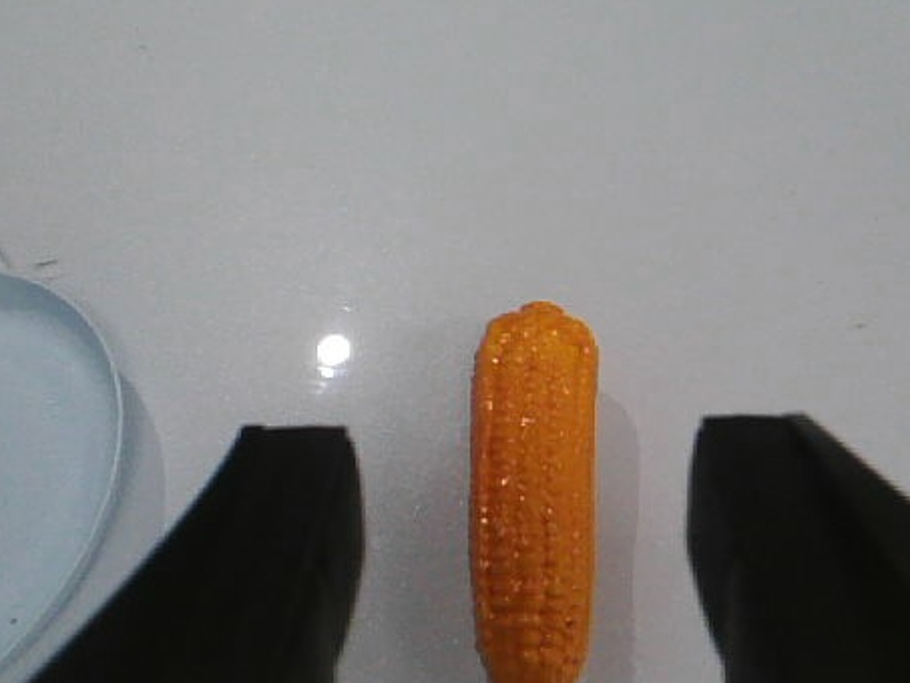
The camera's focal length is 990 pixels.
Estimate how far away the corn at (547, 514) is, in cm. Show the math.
Actual size ≈ 4.0 cm
Edges: (470, 513), (593, 515)
Size in pixels = √((593 − 470)² + (515 − 513)²) = 123 px
Distance from the camera = focal length × actual size / size in pixels = 990 × 4.0 / 123 = 32.2 cm
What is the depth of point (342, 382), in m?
0.399
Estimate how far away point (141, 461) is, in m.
0.388
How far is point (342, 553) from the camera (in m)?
0.099
